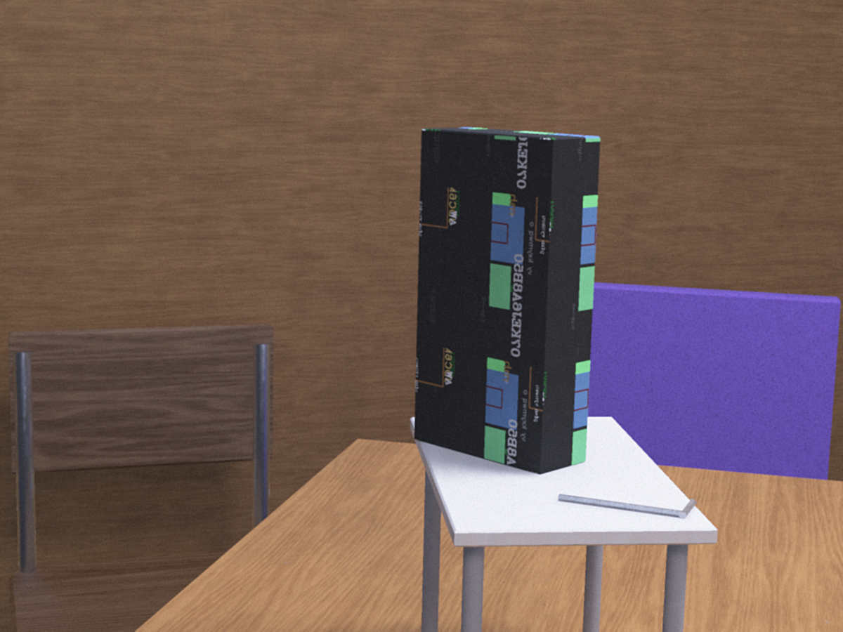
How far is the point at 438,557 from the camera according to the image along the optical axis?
854 millimetres

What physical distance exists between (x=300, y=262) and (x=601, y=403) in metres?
0.77

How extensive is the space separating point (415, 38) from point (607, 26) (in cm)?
37.8

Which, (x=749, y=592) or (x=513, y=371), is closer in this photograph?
(x=513, y=371)

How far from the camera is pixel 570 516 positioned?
68.2 cm

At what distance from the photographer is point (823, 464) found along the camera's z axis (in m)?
2.04

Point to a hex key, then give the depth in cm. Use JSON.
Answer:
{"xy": [629, 505], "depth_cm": 69.1}

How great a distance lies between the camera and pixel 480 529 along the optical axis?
2.167 ft

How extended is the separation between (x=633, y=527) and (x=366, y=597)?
34.3 centimetres

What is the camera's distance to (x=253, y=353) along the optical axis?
2.40 meters

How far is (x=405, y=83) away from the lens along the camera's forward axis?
2660mm

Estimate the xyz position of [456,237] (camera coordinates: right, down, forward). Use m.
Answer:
(0.019, -0.042, 0.771)

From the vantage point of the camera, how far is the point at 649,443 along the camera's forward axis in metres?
2.09

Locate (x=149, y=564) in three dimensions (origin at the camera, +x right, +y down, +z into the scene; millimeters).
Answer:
(-446, 407, 2397)

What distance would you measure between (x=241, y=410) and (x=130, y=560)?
308mm

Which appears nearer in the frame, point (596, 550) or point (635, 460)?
point (635, 460)

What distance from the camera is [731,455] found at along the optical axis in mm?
2068

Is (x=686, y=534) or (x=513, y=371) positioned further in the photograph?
(x=513, y=371)
